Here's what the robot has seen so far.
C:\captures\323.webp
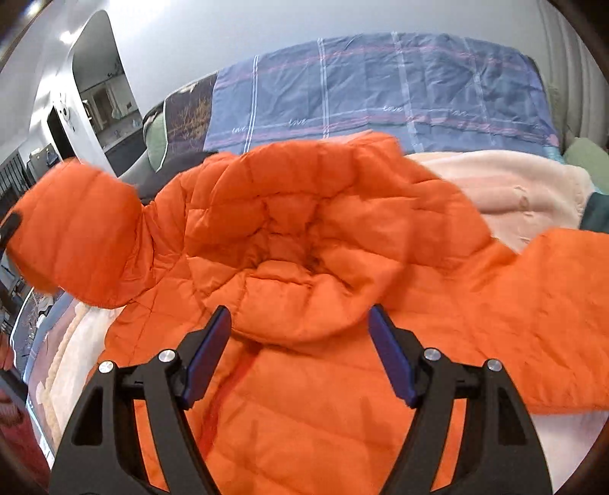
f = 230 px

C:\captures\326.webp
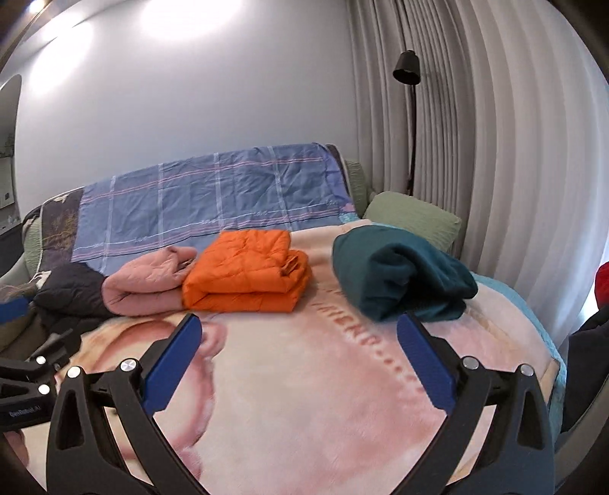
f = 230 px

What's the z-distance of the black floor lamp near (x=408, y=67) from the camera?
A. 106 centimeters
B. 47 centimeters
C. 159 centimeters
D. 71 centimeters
D
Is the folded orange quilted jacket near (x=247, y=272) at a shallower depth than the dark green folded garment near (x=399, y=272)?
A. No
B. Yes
A
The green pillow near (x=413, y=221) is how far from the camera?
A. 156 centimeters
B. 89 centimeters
B
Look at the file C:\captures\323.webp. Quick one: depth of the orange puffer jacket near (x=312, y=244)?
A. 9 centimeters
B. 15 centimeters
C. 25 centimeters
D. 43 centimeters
C
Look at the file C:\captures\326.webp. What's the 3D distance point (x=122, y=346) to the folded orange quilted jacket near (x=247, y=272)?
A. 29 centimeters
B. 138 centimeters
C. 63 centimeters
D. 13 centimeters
A
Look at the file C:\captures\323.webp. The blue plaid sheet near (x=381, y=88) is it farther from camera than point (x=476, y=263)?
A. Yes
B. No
A
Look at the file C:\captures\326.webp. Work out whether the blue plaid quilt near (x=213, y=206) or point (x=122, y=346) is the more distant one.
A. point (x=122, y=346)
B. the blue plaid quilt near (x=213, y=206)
B
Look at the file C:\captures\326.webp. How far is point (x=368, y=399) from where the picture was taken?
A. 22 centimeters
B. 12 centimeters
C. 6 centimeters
A
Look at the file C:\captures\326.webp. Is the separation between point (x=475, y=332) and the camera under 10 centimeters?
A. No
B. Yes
A
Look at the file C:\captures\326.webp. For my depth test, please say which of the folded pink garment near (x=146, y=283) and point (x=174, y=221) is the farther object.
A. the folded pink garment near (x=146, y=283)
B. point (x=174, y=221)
B
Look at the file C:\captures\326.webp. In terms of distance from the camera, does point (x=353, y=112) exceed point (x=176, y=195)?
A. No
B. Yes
B
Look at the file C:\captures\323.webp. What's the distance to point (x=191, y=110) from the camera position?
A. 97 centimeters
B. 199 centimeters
A
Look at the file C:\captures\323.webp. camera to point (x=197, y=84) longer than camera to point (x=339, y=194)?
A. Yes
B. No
A
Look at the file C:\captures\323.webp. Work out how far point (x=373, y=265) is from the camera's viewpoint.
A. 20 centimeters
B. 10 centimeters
A
